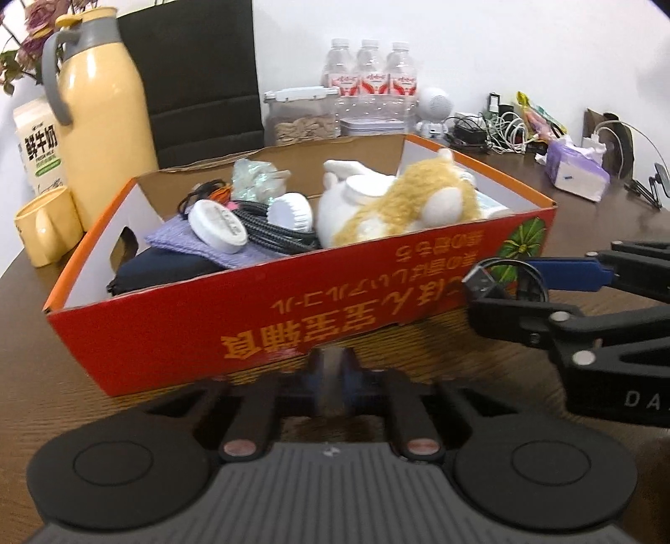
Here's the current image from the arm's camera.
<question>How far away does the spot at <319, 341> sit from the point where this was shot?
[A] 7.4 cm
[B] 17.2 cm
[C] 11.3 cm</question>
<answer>B</answer>
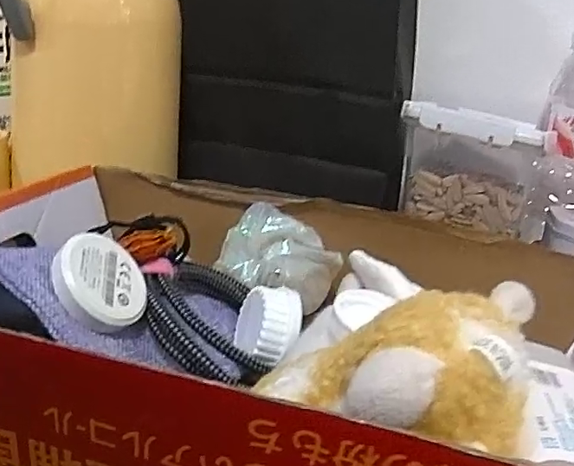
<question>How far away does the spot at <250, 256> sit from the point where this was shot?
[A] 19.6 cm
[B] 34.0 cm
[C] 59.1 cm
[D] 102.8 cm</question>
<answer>B</answer>
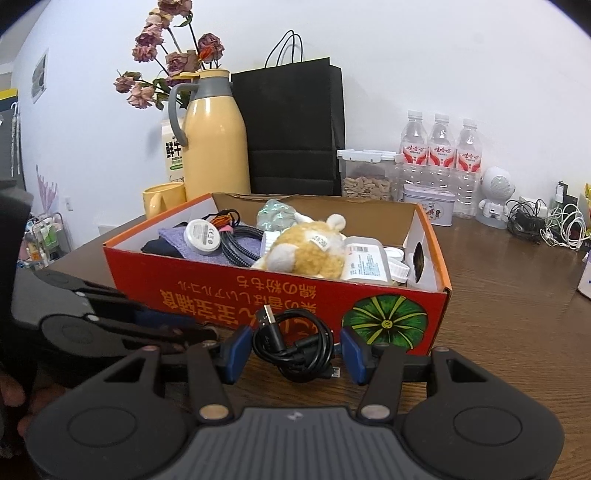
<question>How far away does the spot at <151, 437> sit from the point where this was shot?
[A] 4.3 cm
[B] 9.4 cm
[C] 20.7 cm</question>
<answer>A</answer>
